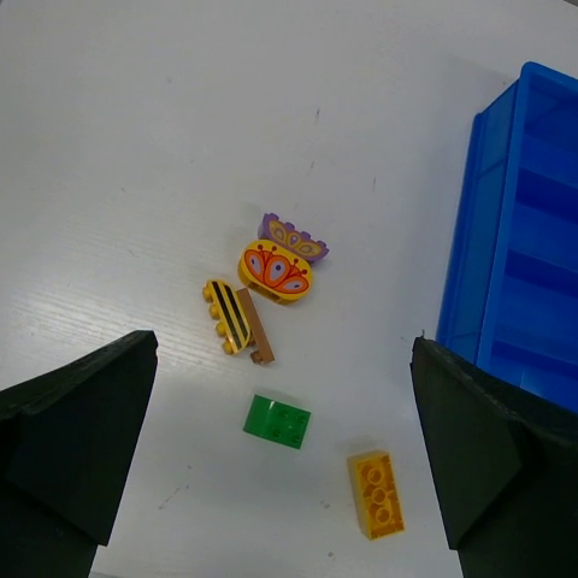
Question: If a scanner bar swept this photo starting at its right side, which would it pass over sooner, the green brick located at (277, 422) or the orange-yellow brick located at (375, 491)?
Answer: The orange-yellow brick

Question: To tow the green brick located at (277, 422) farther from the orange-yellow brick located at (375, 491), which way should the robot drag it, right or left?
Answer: Left

